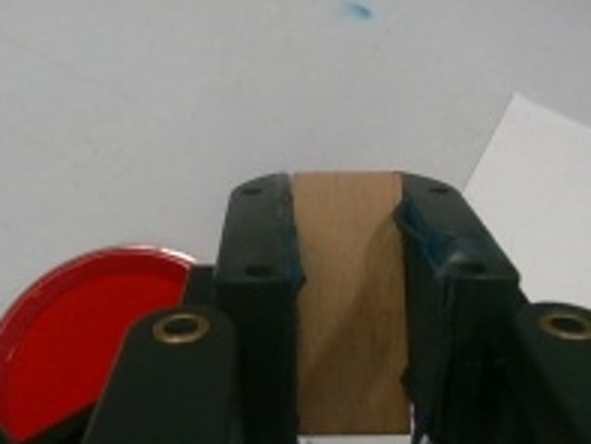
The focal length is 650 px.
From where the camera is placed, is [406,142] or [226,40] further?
[226,40]

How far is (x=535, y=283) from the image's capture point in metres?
0.20

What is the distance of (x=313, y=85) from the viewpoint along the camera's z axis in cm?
23.3

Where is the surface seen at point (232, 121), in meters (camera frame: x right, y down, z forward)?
(-0.021, -0.034, 0.227)

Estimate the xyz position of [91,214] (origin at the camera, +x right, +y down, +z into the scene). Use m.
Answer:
(-0.066, -0.002, 0.213)

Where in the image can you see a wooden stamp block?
(349, 304)

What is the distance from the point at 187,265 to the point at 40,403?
0.178ft

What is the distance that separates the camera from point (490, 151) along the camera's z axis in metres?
0.22

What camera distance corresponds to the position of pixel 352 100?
23.0 cm

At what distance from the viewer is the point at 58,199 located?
21.6 centimetres

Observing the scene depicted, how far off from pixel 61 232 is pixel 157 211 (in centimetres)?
3.1

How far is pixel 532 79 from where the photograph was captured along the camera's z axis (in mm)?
232

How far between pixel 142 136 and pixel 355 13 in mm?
91

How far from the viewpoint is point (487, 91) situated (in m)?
0.23

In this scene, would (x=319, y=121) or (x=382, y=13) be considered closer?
(x=319, y=121)

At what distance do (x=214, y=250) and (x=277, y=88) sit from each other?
6.5 cm

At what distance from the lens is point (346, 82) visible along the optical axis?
0.23 metres
